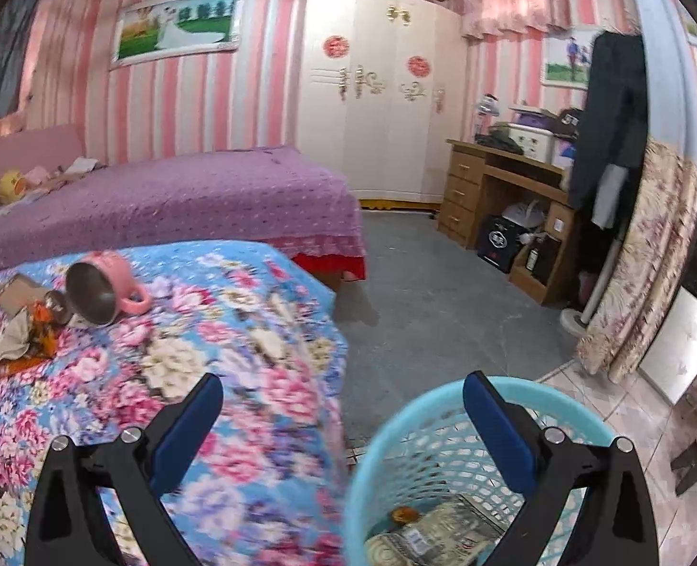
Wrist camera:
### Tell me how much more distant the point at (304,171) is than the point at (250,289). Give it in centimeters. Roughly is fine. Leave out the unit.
77

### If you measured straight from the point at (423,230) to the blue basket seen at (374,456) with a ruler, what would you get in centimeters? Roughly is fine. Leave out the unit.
217

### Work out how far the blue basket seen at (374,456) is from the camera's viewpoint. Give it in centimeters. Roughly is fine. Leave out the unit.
16

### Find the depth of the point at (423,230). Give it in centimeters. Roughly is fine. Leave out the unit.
219

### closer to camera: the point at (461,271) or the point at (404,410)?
point at (404,410)

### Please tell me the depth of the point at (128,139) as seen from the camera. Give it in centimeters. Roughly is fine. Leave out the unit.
197

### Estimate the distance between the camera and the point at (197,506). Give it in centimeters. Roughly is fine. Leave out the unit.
12

